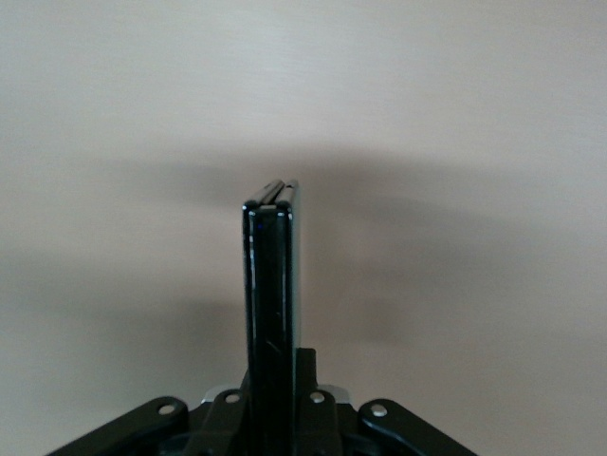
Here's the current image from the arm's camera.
Along the viewing direction, how far away is the long black slab phone located at <270, 275>?
9.0 centimetres
Along the viewing direction, how far away is the spot at <23, 414>?
24.1 centimetres
Along the viewing direction, how far away is the spot at <512, 363>?
22.3 centimetres
Along the viewing direction, how far away is the spot at <86, 19>?
17.1 centimetres
Along the viewing direction, how far away is the spot at <104, 167>?
19.2 centimetres
